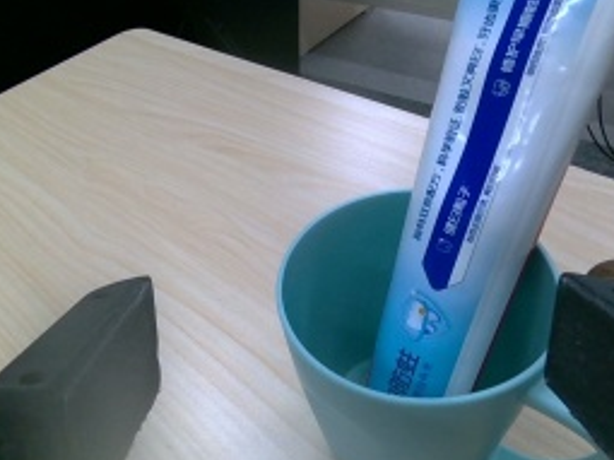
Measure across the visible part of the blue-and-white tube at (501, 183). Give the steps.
True size ≈ 4.0 cm
Endpoints: (425, 150), (549, 204)
Apparent size = √((549 - 425)² + (204 - 150)²) = 135 px
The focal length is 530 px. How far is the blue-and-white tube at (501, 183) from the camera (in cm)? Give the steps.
Distance from the camera = focal length · true size / apparent size = 530 · 4.0 / 135 = 15.7 cm
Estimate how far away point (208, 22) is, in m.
1.466
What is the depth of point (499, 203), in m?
0.148
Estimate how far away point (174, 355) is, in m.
0.277
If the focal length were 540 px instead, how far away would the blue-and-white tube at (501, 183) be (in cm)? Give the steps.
Distance from the camera = focal length · true size / apparent size = 540 · 4.0 / 135 = 16.0 cm
